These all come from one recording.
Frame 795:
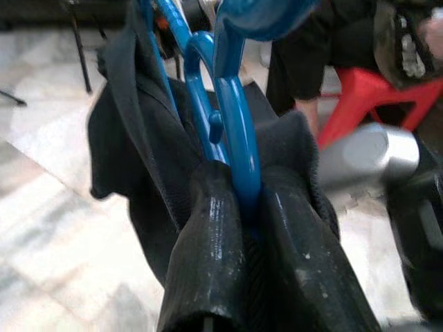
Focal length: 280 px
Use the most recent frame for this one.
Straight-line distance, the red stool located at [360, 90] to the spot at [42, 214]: 112 cm.
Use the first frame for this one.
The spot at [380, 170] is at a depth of 31 cm.
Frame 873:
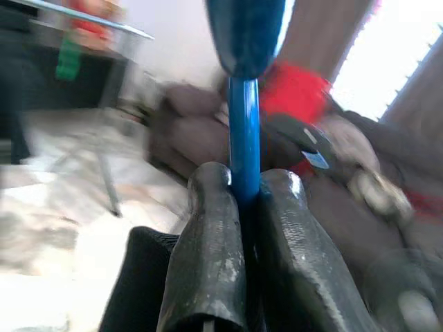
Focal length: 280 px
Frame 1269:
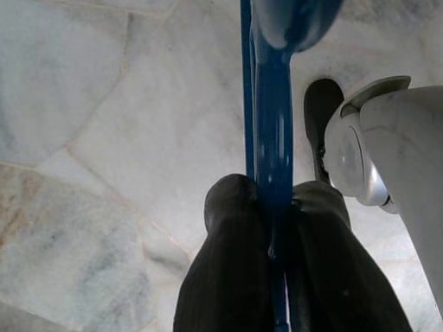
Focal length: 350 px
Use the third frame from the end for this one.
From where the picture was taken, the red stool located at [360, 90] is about 88 cm away.
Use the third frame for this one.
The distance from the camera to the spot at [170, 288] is 70 cm.
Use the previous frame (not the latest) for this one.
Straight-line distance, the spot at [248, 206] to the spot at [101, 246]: 124 cm.
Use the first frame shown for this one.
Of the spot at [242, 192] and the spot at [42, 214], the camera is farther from the spot at [42, 214].
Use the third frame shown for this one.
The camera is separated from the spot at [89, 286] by 73 cm.
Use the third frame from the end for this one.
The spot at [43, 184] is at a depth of 102 cm.
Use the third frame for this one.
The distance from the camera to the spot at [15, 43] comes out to 65 cm.
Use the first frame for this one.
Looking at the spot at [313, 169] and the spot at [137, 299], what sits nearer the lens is the spot at [313, 169].
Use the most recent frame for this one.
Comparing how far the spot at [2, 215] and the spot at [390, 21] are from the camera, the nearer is the spot at [390, 21].
